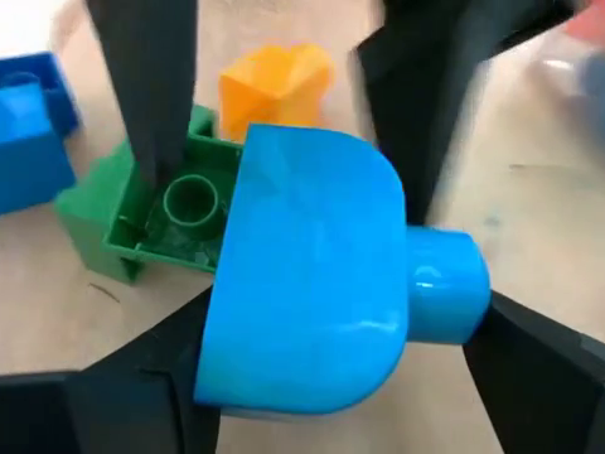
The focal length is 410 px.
Of the rounded light-blue brick near (311,278) and the point at (572,290), is the latter farther from the camera? Yep.
the point at (391,351) further than 5 centimetres from cam Yep.
Find the depth of the point at (42,254). Report lengths in cm. 14.8 centimetres.
If you stretched a string from the rounded light-blue brick near (311,278) straight to the point at (572,290), how long would it be? Report lengths in cm. 13.4 centimetres.
Is the point at (139,257) less than 28 centimetres from the camera? Yep.
Where along the depth axis is the point at (361,271), counting from the camera? Report lengths in cm. 7.7 centimetres.
